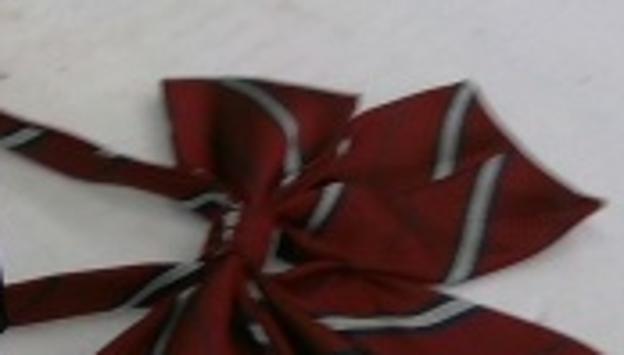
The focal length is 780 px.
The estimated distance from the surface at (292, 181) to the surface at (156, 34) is 8.6 centimetres.
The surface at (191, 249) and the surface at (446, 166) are 7.6 centimetres apart.
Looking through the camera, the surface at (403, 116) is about 22.9 centimetres away.
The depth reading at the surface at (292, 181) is 19.5 centimetres.
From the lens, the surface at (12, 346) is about 16.9 centimetres away.
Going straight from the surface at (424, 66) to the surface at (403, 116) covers 3.4 centimetres.
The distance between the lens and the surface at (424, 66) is 25.6 centimetres.
